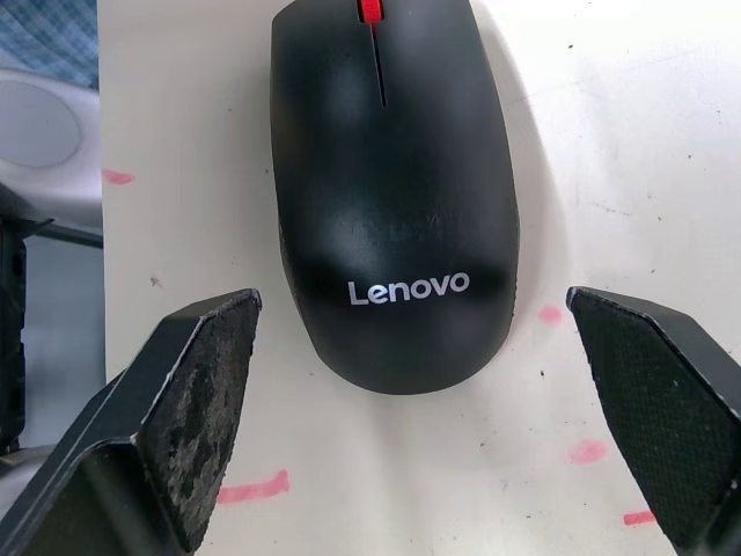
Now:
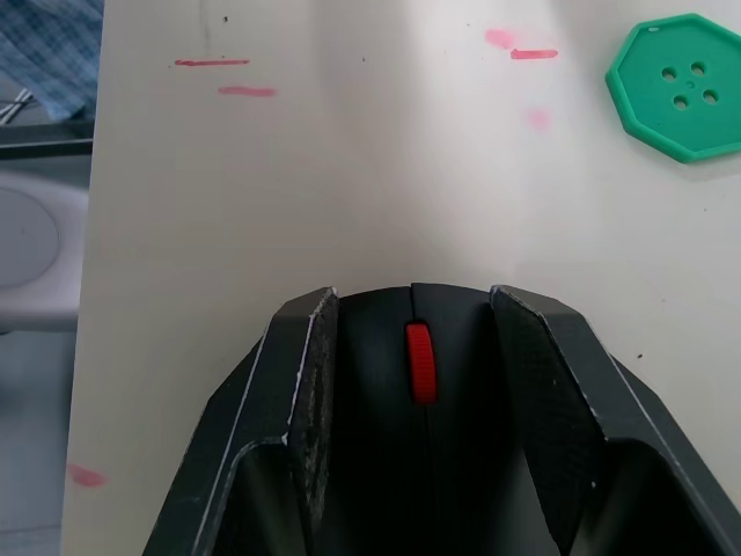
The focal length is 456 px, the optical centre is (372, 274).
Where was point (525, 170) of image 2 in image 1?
out of view
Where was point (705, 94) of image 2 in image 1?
out of view
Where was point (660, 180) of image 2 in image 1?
out of view
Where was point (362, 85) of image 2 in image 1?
out of view
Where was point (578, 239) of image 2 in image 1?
out of view
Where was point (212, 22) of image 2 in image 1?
out of view
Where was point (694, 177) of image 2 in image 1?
out of view
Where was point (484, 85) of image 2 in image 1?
out of view
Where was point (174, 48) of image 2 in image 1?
out of view
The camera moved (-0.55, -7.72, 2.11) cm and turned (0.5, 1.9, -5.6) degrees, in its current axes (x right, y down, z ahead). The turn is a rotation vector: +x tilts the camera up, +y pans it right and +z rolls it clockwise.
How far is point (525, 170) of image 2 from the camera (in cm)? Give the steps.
In image 1: out of view, so can't triangulate
Depth by eye ≈ 12.7 cm
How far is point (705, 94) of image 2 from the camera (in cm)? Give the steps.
In image 1: out of view, so can't triangulate
Depth by eye ≈ 13.3 cm
